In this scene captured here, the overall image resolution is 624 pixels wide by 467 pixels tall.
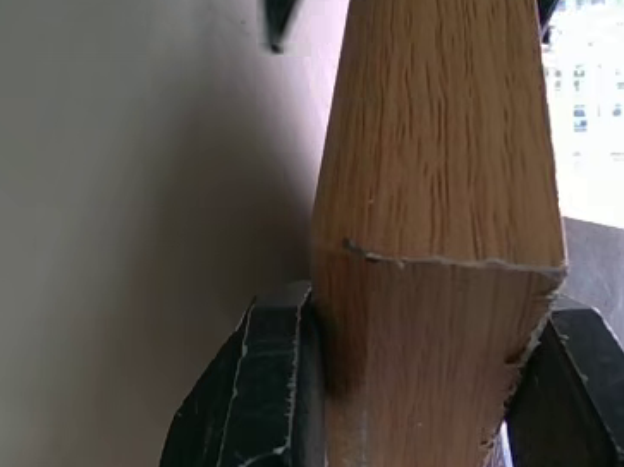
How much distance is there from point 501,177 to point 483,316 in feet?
0.056

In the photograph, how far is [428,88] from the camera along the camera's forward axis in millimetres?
89

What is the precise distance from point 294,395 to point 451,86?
4.5 centimetres

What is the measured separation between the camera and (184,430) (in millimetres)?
71

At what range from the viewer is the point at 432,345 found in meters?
0.083

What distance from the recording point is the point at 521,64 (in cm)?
9.3

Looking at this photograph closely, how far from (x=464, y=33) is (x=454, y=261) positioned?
3.7cm

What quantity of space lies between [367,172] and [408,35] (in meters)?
0.024

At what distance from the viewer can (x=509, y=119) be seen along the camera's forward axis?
3.44 inches

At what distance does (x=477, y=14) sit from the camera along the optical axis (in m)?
0.097

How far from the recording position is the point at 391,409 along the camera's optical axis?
0.312ft

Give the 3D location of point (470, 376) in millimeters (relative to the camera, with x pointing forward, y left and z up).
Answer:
(87, -21, -19)

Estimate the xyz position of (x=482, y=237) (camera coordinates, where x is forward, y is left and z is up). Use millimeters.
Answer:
(76, -19, -1)

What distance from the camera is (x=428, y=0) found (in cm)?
9.8

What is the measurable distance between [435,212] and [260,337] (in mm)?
27

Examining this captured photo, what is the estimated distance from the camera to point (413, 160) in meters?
0.083

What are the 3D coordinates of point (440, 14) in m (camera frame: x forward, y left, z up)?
(0.097, -0.018, 0.031)
